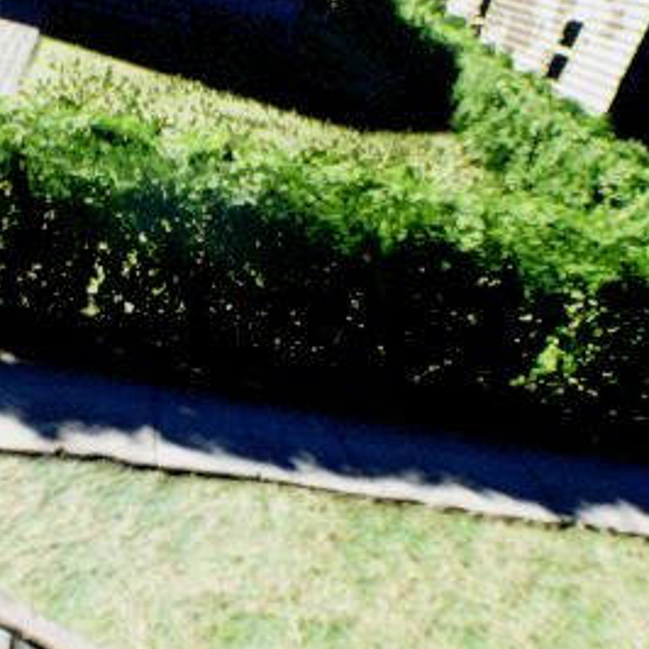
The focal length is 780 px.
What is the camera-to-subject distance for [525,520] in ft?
22.4

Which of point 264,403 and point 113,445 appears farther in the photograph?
point 264,403

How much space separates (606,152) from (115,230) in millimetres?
9528

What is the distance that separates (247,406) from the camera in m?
6.95

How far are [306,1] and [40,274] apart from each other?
24500 millimetres

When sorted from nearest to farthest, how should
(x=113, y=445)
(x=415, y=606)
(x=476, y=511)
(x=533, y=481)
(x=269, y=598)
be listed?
1. (x=269, y=598)
2. (x=415, y=606)
3. (x=113, y=445)
4. (x=476, y=511)
5. (x=533, y=481)

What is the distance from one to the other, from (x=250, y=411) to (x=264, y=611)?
2.28 meters

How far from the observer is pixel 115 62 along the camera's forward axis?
15.7 meters

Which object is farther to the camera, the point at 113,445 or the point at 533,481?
the point at 533,481

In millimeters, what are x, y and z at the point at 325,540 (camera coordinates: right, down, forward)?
(-36, 1554, 5694)

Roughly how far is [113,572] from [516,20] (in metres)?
21.2

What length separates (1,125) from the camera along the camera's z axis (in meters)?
5.98

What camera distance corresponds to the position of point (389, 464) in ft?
22.6

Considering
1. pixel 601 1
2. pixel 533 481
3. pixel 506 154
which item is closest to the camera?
pixel 533 481

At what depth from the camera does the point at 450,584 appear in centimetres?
575

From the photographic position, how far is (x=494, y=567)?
6.11 m

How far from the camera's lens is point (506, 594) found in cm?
588

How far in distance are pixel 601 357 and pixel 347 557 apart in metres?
3.51

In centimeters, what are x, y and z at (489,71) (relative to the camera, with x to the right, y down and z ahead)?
(322, -528, 1777)

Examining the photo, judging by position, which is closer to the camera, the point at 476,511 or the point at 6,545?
the point at 6,545

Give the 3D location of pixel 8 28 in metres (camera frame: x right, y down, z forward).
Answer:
(-6.43, -6.04, 15.02)

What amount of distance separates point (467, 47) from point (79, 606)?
17.8 m

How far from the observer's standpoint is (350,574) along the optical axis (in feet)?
17.9
